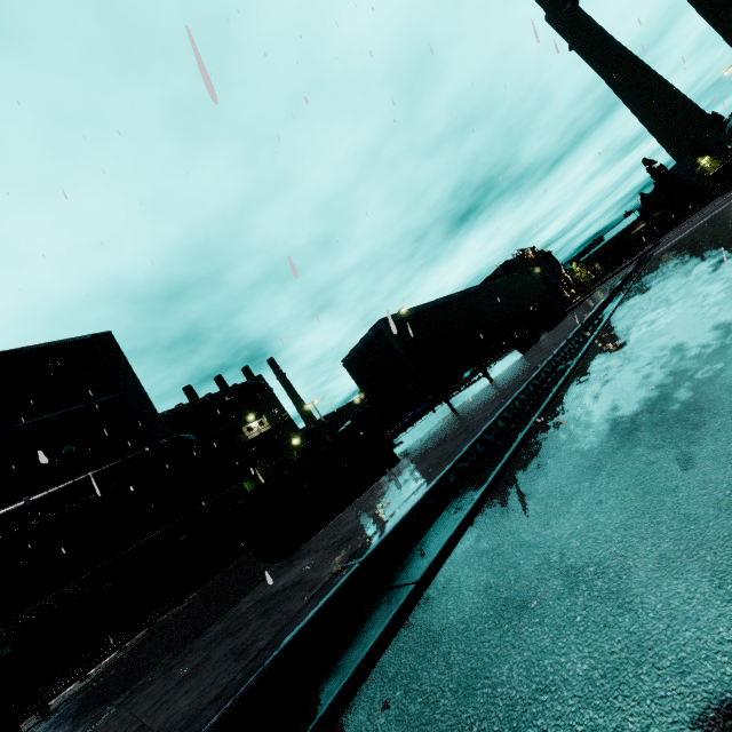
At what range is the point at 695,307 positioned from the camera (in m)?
4.21

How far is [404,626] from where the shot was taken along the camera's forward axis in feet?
6.54

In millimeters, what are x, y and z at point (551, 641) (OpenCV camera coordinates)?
(643, 952, 1267)

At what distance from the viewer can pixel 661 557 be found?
129cm

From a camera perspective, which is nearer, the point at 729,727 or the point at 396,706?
the point at 729,727

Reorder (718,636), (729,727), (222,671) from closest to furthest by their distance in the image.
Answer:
(729,727), (718,636), (222,671)

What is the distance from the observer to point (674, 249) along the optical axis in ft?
51.9

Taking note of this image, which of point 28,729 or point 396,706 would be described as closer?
point 396,706

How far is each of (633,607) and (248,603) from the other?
389 cm

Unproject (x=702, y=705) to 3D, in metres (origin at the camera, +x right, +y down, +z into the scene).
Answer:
(0.77, 0.77, 0.83)

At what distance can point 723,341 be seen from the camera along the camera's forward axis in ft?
8.96

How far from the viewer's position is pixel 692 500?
4.73 feet

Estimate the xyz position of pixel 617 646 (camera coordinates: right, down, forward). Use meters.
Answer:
(0.75, 0.84, 1.09)

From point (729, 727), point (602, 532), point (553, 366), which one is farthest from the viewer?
point (553, 366)

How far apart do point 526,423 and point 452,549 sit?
6.84 ft

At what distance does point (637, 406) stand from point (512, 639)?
6.72 feet

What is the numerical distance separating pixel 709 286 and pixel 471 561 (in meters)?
5.09

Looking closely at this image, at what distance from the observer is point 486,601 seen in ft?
5.64

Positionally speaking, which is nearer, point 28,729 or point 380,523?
point 380,523

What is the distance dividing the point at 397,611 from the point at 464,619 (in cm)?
49

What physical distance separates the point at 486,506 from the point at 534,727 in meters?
1.84

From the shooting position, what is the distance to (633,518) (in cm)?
157

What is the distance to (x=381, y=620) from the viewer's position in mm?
2055
